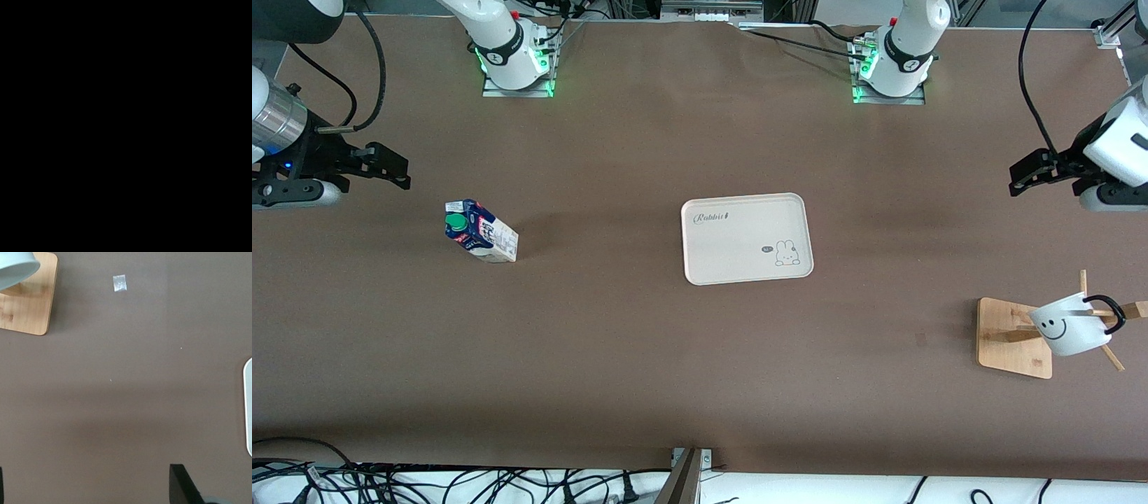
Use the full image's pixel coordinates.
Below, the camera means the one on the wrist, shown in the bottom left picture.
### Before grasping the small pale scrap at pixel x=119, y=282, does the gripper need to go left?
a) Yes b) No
b

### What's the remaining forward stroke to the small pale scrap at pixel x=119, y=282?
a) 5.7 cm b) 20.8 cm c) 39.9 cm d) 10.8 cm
c

